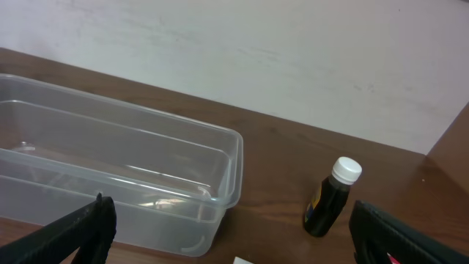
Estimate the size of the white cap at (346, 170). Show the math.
Physical span ≈ 3.1 cm
Edges: (340, 181), (353, 159)
Span in the image = √((353 − 340)² + (181 − 159)²) = 26 px
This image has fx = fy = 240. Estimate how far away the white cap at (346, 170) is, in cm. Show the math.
Distance from the camera = focal length × physical span ÷ span in the image = 240 × 3.1 ÷ 26 = 28.6 cm
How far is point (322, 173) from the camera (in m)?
0.46
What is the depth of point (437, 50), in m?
0.53
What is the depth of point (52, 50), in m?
0.57
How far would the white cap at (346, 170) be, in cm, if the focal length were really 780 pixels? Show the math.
Distance from the camera = focal length × physical span ÷ span in the image = 780 × 3.1 ÷ 26 = 93.0 cm
